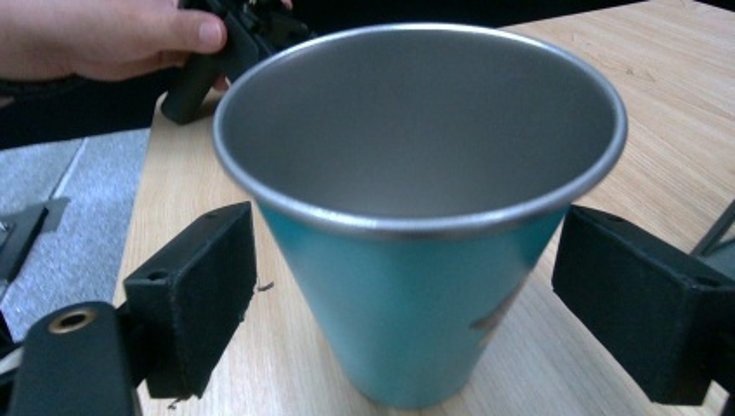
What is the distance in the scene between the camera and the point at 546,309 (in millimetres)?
167

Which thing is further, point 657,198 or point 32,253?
point 32,253

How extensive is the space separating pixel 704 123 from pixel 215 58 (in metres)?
0.333

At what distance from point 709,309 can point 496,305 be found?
0.033m

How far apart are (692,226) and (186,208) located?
0.932 ft

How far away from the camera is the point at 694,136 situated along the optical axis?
9.91 inches

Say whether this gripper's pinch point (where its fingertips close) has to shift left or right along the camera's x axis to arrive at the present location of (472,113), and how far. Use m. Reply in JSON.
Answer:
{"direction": "right", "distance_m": 0.026}

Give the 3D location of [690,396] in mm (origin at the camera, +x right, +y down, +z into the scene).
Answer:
(57, 33, 66)

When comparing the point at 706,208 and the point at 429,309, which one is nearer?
the point at 429,309

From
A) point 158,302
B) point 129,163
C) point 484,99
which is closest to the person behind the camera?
point 158,302

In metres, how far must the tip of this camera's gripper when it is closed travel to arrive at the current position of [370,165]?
0.027

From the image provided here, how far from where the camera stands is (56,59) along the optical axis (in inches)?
9.56

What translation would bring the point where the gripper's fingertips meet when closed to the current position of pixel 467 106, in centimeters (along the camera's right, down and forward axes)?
(2.4, -4.0, 1.2)

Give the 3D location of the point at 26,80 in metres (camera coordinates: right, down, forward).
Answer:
(-0.231, -0.086, 0.255)

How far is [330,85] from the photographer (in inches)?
4.64

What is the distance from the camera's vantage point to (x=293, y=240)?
68mm

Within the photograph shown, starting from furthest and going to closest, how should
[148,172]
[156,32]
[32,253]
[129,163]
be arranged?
[129,163] → [32,253] → [148,172] → [156,32]

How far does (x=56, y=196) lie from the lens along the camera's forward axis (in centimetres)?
124.3

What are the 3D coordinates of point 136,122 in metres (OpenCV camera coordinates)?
(-0.745, -0.276, 1.208)

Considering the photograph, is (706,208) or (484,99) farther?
(706,208)

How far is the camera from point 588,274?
8.2 centimetres

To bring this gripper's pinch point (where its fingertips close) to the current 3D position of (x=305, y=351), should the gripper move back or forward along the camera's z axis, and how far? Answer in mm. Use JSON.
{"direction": "forward", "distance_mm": 48}

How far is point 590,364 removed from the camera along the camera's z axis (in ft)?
0.487

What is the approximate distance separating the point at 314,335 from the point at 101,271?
43.01 inches

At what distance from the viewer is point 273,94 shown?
0.298ft

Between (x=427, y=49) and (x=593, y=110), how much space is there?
1.90 inches
